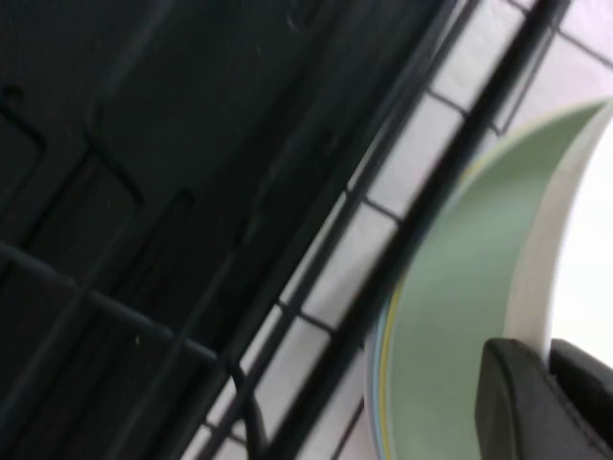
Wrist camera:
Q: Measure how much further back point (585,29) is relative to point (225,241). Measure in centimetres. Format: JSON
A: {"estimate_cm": 3.7}
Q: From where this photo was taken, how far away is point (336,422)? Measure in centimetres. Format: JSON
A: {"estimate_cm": 21.3}
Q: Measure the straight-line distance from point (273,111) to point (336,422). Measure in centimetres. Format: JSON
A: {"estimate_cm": 11.6}
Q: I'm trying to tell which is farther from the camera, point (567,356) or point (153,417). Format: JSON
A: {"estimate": "point (153,417)"}
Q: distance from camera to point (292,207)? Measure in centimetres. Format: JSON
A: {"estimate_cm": 21.3}
